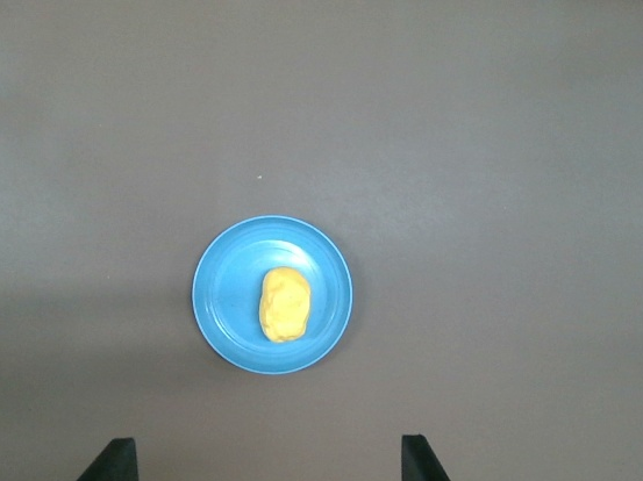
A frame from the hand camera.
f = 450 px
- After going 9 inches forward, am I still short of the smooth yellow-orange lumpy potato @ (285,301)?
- Yep
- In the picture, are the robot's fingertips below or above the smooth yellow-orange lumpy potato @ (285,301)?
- Below
